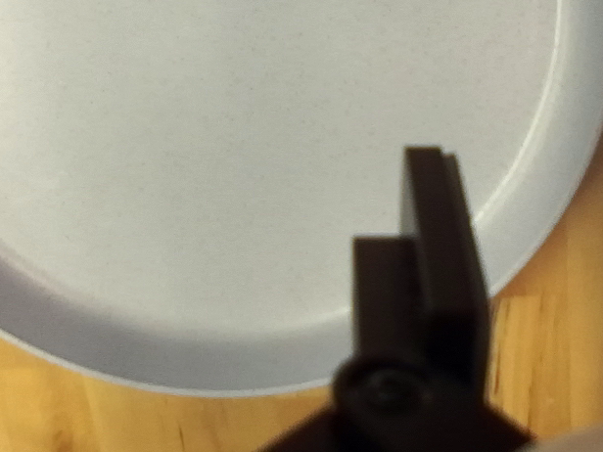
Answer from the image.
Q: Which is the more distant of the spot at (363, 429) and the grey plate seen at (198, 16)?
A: The grey plate seen at (198, 16)
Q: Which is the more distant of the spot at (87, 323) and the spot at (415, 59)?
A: The spot at (87, 323)
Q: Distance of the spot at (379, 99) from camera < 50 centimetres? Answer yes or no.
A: Yes
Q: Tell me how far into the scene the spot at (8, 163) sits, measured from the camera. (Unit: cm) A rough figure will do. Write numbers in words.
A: Thirty-five centimetres
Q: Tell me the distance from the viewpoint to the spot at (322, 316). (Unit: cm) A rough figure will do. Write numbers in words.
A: Thirty-six centimetres
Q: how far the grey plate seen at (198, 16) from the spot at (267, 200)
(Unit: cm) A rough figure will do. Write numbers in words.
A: Six centimetres
